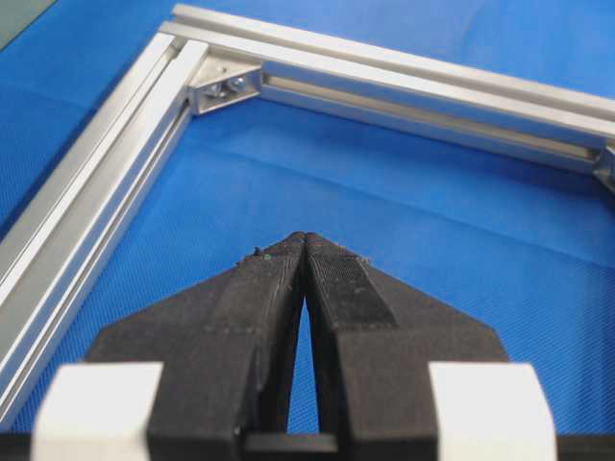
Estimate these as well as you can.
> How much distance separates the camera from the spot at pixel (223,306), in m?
0.088 metres
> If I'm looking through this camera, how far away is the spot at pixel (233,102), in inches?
12.9 inches
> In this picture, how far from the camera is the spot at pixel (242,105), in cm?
33.5 centimetres
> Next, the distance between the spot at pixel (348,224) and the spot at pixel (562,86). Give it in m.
0.177 metres
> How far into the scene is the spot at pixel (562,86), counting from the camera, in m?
0.365 metres
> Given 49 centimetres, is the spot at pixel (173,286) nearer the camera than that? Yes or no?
Yes
